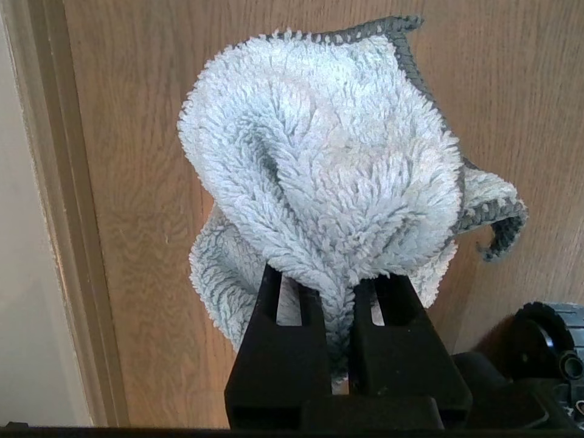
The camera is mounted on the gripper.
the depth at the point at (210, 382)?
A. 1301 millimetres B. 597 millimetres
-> B. 597 millimetres
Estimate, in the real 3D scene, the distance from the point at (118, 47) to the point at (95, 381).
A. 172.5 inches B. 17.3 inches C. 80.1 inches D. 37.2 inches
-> B. 17.3 inches
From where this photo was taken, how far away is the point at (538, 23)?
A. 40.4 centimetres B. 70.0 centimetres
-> A. 40.4 centimetres
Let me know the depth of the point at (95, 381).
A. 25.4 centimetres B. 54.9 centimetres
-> B. 54.9 centimetres
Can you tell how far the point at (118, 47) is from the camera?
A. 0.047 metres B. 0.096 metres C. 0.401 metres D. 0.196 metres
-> C. 0.401 metres
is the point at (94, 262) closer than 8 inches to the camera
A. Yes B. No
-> B. No
